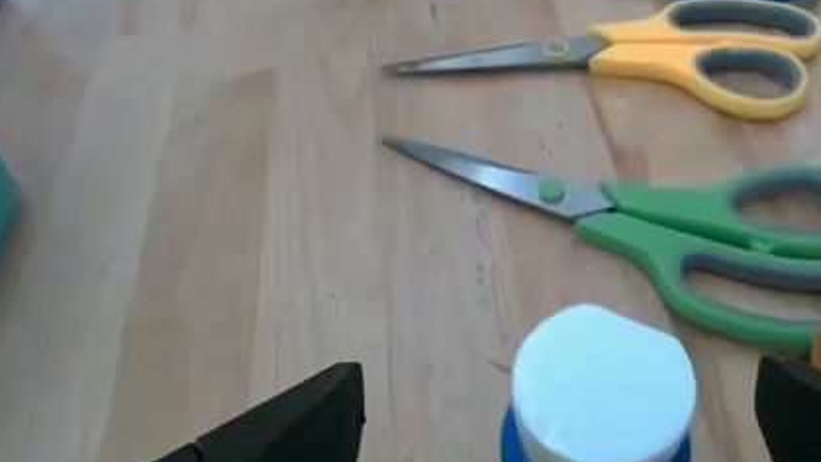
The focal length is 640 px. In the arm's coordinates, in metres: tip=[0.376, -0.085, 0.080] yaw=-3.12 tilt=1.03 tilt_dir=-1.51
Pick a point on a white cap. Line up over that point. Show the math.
White cap: pixel (600, 427)
Going straight down, the gripper lands at: (555, 379)
Error right in the image ≈ 0.006 m
Error up in the image ≈ -0.015 m
Image right, in the arm's axes = (cos(yaw), sin(yaw)) = (cos(-3.12), sin(-3.12)) = (-1.000, -0.022)
Image up, in the arm's axes = (-sin(yaw), cos(yaw)) = (0.022, -1.000)
Move = error right * image right + error up * image up = 0.006 * (-1.000, -0.022) + (-0.015) * (0.022, -1.000) = (-0.006, 0.015) m
Target = tip + move = (0.376, -0.085) + (-0.006, 0.015) = (0.370, -0.070) m
Distance to move = sqrt((-0.006)^2 + 0.015^2) = 0.016 m
Lined up before moving (within 0.02 m)? 0.016 < 0.02, so yes
